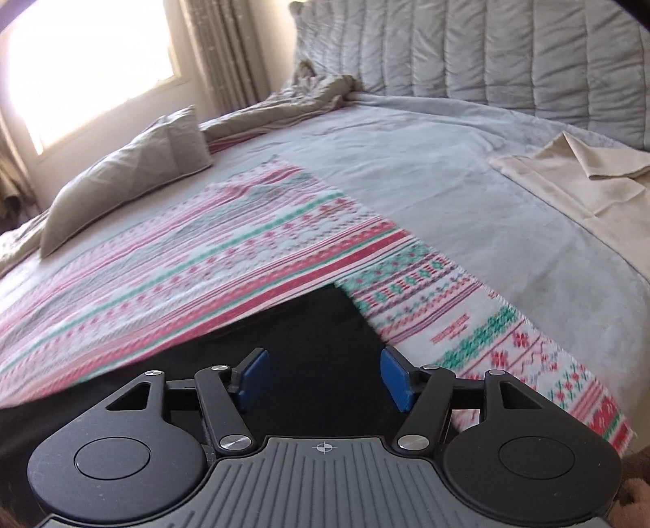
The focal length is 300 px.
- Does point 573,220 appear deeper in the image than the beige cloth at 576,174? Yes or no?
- No.
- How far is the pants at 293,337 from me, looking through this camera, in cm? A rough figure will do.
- The camera is 25 cm from the pants at 293,337.
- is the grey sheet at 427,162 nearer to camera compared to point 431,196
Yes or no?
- No.
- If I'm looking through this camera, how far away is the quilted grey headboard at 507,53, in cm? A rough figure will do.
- Depth: 46 cm.
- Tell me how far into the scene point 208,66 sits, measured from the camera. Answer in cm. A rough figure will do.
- 173 cm from the camera.
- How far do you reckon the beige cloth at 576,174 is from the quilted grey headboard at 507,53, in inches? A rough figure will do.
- 15 in
